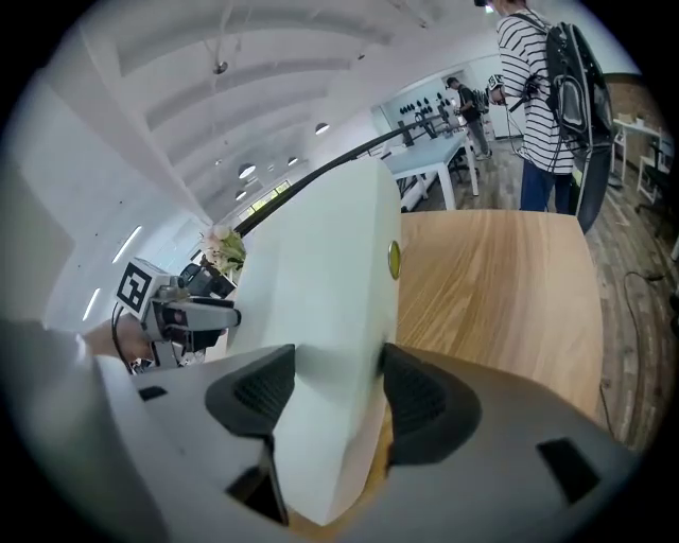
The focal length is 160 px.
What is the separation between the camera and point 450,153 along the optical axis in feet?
2.490

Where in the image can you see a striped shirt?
(540, 97)

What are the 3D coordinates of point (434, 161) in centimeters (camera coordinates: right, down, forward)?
(56.8, -63.9, 77.2)

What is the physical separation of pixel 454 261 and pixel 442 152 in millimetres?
1077

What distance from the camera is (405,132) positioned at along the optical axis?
184.0cm

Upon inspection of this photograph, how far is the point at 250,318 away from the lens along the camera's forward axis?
13.6 cm

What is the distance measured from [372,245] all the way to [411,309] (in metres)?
0.184

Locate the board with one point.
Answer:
(319, 298)

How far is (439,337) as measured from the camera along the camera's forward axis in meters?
0.177

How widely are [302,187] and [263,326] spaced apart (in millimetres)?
1236

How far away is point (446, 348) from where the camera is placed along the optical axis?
163mm

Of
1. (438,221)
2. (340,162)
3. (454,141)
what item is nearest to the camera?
(438,221)

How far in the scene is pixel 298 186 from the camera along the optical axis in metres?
1.126

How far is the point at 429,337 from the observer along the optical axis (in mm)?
186

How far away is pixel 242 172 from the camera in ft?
11.461

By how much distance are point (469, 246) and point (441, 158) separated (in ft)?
2.832

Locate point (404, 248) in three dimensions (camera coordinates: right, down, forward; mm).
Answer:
(145, -43, 341)

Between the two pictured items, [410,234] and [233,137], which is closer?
[410,234]

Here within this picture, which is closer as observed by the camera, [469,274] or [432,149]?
[469,274]
